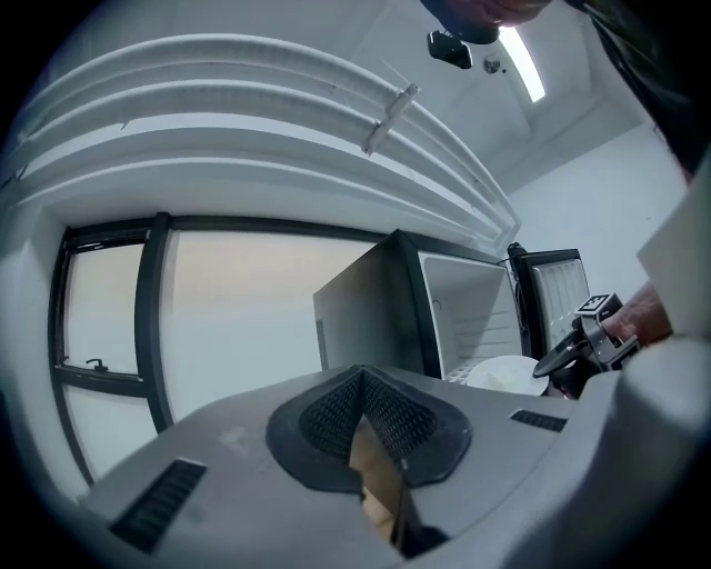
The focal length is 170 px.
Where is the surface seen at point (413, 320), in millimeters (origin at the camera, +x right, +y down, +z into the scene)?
(50, 34, 146)

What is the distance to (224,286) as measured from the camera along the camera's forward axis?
730mm

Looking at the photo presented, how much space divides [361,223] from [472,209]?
1.283 metres

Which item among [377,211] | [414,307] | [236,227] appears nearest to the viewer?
[414,307]

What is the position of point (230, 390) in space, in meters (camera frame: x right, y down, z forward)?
(-0.612, 0.513, 0.604)

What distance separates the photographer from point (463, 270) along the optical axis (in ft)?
0.879

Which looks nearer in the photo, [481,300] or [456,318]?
[481,300]

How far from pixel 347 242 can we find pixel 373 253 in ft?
3.333

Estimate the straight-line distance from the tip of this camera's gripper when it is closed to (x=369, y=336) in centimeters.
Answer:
10.0

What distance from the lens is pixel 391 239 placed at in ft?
0.556

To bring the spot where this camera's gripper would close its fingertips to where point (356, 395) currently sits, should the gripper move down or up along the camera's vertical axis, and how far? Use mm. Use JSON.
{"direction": "down", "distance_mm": 18}

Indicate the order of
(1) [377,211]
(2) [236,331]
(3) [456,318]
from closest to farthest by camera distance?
(3) [456,318], (2) [236,331], (1) [377,211]

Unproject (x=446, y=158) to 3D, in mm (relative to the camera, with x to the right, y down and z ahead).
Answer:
(579, -831, 890)

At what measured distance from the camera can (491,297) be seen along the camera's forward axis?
0.384 m

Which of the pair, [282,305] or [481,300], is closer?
[481,300]

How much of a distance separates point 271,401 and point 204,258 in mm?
1029

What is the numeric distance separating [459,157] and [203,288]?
1.690 metres

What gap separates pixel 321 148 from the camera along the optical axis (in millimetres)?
740

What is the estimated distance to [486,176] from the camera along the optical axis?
1.008m

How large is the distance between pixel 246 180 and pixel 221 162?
0.581ft

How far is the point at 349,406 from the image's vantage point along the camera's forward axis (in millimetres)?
89

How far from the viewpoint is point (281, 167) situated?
28.50 inches

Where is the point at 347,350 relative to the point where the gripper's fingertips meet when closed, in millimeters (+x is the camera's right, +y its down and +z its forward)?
(-27, 58, 156)

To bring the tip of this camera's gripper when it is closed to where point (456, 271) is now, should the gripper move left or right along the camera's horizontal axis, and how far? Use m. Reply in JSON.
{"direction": "right", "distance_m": 0.159}

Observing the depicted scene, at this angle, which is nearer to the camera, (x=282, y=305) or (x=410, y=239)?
(x=410, y=239)

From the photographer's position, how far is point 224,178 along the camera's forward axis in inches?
22.38

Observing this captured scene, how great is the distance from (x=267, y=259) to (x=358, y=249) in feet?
2.037
